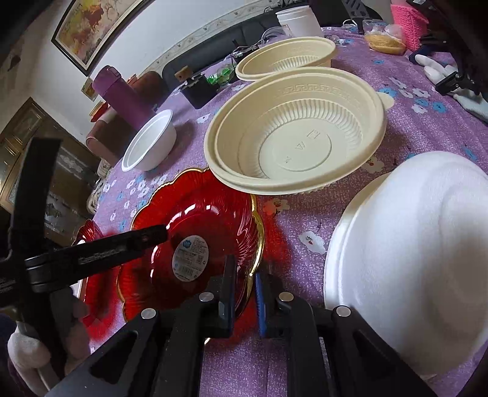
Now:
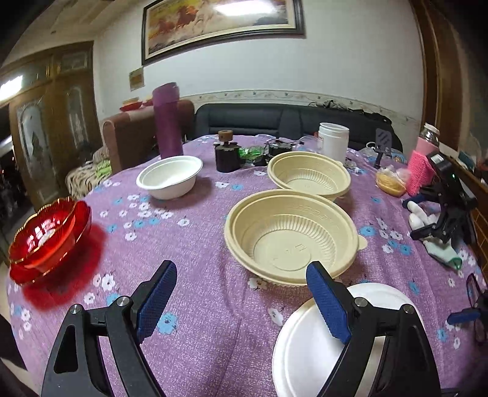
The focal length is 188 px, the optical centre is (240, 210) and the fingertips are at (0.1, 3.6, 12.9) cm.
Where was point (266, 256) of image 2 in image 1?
[276, 163]
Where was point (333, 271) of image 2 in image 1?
[365, 147]
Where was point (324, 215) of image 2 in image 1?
[323, 86]
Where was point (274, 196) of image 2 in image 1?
[251, 92]
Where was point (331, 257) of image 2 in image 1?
[355, 132]
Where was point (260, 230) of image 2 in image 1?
[255, 139]
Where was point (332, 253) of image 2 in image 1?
[355, 128]
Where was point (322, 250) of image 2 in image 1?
[341, 128]
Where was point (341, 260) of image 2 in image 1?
[369, 130]
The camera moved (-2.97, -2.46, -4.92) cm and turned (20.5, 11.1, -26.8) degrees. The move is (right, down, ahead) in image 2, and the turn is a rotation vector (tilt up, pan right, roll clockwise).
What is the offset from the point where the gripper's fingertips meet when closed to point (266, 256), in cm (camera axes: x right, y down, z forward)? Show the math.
In image 1: (276, 163)
Lens distortion: small
With the camera's turn undone = (276, 163) rotated by (-20.5, -11.1, 26.8) degrees = (241, 242)
Disparity in x = 241 - 266 = -25 px
Pixels from centre = 241 - 240 = 1 px
Depth = (focal length × move right - pixels from centre × move ahead) / disparity = (188 × (-2.97) - 1 × (-4.92)) / (-25) = (-558.36 - (-4.92)) / (-25) = -553.44 / (-25) = 22.1 cm
Right of the camera = (x - centre x) × depth / focal length = (266 - 240) × 22.1 / 188 = 3.1 cm
Down from the camera = (y - centre y) × depth / focal length = (256 - 210) × 22.1 / 188 = 5.4 cm
From the fingertips = (right, down, depth) - fingertips = (3.1, 5.4, 22.1) - (0.1, 3.6, 12.9) = (3.0, 1.8, 9.2) cm
Between the fingers? no
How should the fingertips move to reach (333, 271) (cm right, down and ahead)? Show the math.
In image 1: (365, 147)
Lens distortion: too large to triangulate
Depth by eye ≈ 13.9 cm
Right of the camera ≈ 7.8 cm
Down from the camera ≈ 5.1 cm
From the fingertips = (right, down, depth) - fingertips = (7.8, 5.1, 13.9) - (0.1, 3.6, 12.9) = (7.7, 1.5, 1.0) cm
Between the fingers? no
